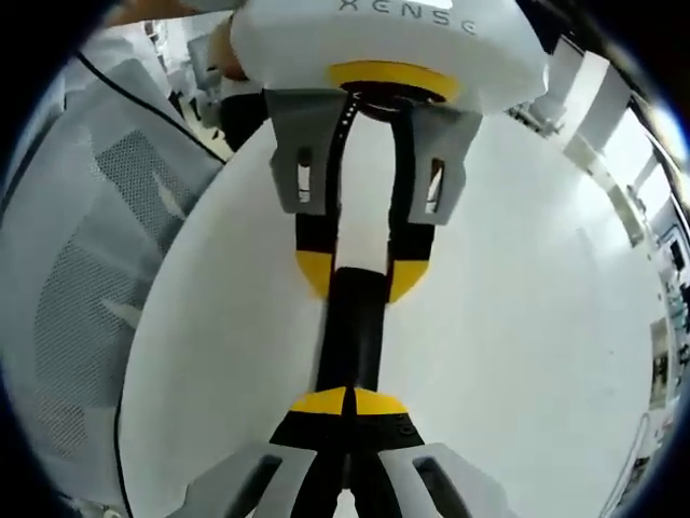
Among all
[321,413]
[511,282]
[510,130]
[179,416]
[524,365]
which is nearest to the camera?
[321,413]

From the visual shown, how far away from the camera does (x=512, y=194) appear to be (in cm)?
24.1

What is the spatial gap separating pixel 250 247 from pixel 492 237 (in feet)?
0.77

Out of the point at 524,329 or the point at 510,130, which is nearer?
the point at 524,329

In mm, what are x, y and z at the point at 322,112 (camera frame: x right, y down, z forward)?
(-9, -64, 72)

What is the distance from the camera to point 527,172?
281 mm

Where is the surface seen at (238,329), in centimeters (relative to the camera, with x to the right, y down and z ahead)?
(-7.9, 4.0, 15.1)

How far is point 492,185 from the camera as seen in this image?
24.3 centimetres

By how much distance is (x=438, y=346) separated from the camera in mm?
154

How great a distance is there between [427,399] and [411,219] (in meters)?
0.12

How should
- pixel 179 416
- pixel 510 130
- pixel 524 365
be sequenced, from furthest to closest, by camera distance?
pixel 510 130 > pixel 524 365 > pixel 179 416

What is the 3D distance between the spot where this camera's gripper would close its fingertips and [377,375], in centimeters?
1.2

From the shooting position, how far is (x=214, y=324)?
15.0 cm

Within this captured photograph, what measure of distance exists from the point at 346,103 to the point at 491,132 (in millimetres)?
453

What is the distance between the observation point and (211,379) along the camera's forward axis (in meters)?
0.13

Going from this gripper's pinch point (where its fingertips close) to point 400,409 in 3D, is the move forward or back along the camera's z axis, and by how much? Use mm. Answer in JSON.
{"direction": "back", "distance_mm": 51}

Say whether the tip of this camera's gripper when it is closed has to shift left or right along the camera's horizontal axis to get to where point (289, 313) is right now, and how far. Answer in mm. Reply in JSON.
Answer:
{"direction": "left", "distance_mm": 52}

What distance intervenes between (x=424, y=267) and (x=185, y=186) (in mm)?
263

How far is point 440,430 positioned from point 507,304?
125mm

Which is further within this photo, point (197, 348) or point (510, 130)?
point (510, 130)

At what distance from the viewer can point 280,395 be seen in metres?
0.13

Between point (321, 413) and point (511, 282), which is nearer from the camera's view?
point (321, 413)

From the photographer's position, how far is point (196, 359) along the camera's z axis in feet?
0.45

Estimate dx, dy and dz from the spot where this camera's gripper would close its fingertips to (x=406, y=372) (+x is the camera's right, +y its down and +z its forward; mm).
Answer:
(31, 13, 18)

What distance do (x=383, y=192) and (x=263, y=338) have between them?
171 mm

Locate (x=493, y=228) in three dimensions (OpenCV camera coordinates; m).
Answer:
(0.160, -0.052, 0.209)

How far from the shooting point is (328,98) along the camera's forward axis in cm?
6.8
